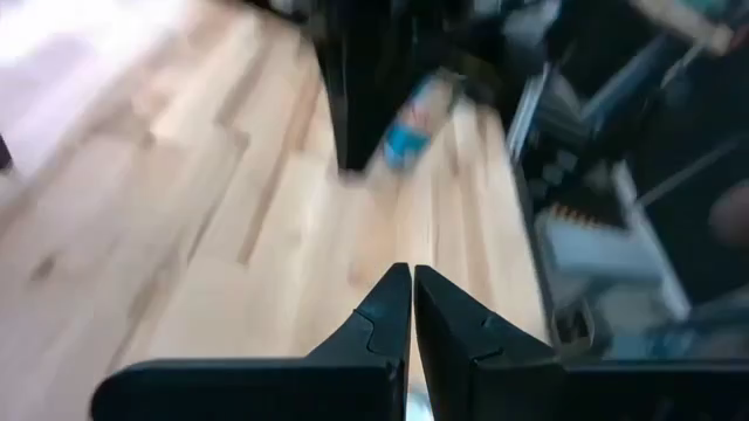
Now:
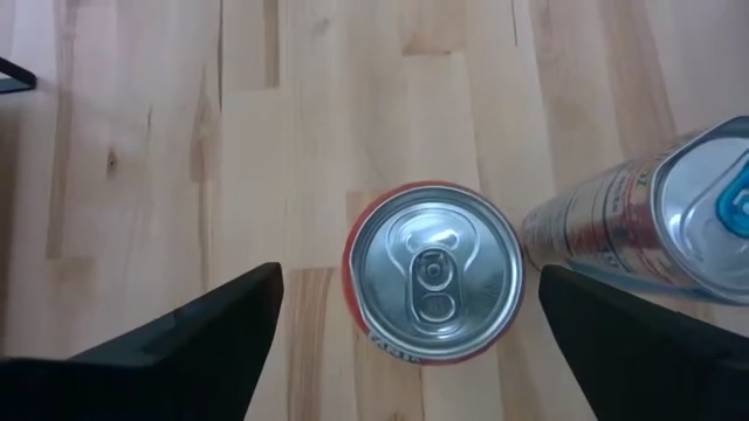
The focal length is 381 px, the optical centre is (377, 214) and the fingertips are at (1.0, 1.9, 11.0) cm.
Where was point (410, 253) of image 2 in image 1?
out of view
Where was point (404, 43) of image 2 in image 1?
[350, 275]
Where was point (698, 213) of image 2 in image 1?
out of view
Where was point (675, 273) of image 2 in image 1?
out of view
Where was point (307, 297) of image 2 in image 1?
out of view
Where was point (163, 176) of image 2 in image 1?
[97, 301]
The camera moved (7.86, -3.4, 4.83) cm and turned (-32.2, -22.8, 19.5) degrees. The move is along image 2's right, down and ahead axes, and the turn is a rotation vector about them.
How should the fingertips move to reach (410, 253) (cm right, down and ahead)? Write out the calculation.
In image 1: out of view, so can't triangulate
Depth ≈ 11.9 cm
Right of the camera = (x − centre x) × depth / focal length = (410 − 377) × 11.9 / 381 = 1.0 cm
Down from the camera = (y − centre y) × depth / focal length = (253 − 214) × 11.9 / 381 = 1.2 cm
Offset = (right, down, depth) − fingertips = (1.0, 1.2, 11.9) − (1.0, 1.9, 11.0) = (0.0, -0.7, 0.9) cm
Between the fingers? maybe
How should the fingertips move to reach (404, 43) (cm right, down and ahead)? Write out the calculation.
In image 1: (350, 275)
Lens distortion: small
Corrected for the turn = (350, 275) rotated by (32.2, 22.8, -19.5) degrees = (496, 27)
Parallax in x = 496 − 404 = 92 px
Pixels from centre = 496 − 377 = 119 px
Depth = (focal length × move right − pixels from centre × move ahead) / parallax = (381 × 7.86 − 119 × 4.83) / 92 = (2994.66 − 574.77) / 92 = 2419.89 / 92 = 26.3 cm
Right of the camera = (x − centre x) × depth / focal length = (404 − 377) × 26.3 / 381 = 1.9 cm
Down from the camera = (y − centre y) × depth / focal length = (43 − 214) × 26.3 / 381 = -11.8 cm
Offset = (right, down, depth) − fingertips = (1.9, -11.8, 26.3) − (1.0, 1.9, 11.0) = (0.9, -13.7, 15.3) cm
Between the fingers? no
